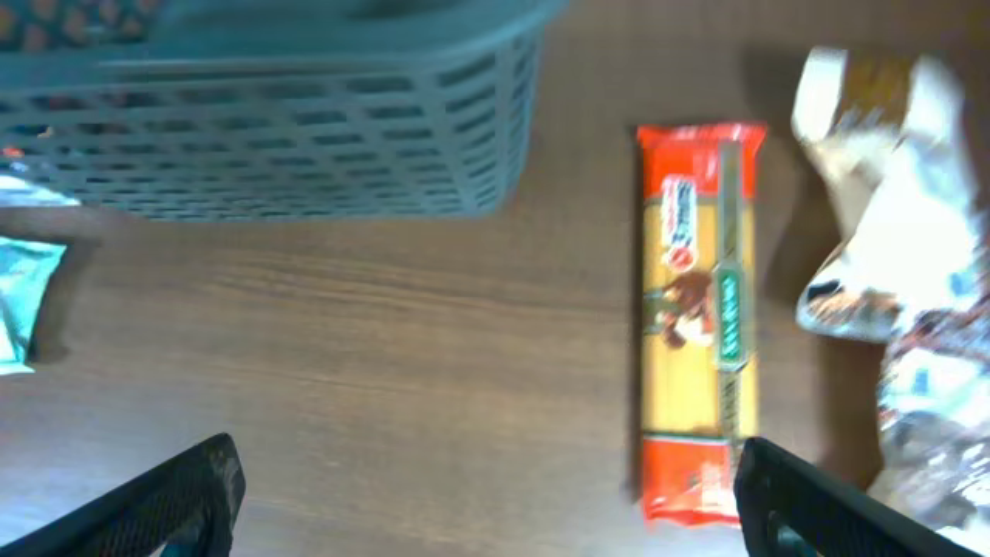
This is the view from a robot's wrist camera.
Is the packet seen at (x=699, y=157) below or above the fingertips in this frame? Above.
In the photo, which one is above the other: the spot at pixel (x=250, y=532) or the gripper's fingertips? The gripper's fingertips.
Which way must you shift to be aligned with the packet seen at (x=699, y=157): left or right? Right.
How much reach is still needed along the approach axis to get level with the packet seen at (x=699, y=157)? 33.4cm.
